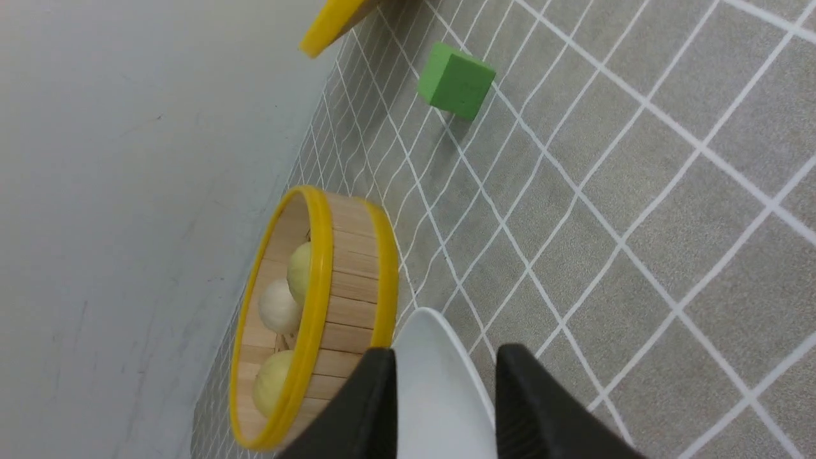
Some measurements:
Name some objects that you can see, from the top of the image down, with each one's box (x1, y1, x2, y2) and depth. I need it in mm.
1. green block: [418, 42, 495, 120]; 375 mm
2. bamboo steamer basket: [229, 186, 398, 450]; 413 mm
3. yellow object: [286, 242, 312, 305]; 465 mm
4. yellow object: [258, 279, 302, 335]; 568 mm
5. white bowl: [393, 308, 497, 459]; 327 mm
6. yellow object: [252, 350, 294, 417]; 472 mm

